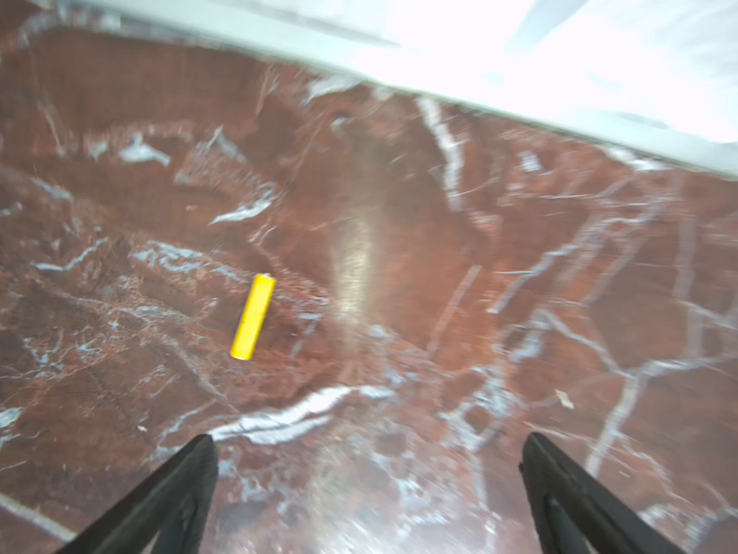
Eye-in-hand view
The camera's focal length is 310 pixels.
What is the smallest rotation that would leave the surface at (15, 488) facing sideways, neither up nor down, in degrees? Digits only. 90
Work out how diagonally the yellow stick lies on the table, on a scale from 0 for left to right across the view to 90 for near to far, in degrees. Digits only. 71
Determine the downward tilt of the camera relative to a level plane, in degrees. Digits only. 82
